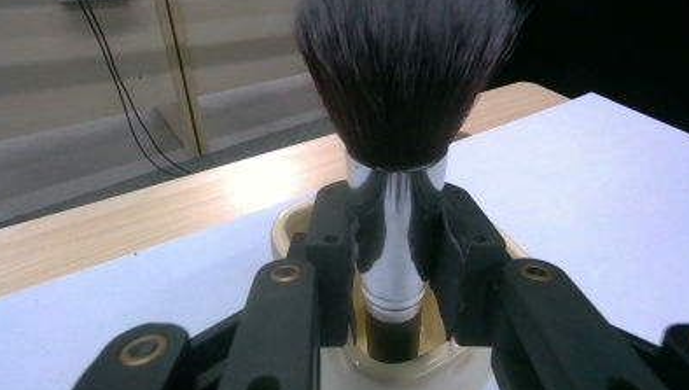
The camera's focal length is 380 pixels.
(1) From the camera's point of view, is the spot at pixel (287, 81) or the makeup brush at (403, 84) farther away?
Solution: the spot at pixel (287, 81)
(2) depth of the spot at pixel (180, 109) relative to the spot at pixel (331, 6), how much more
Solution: approximately 1.266 m
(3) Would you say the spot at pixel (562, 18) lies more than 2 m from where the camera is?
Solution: nope
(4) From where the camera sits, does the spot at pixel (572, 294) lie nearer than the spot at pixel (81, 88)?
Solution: yep
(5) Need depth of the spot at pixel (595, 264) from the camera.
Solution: approximately 0.282 m
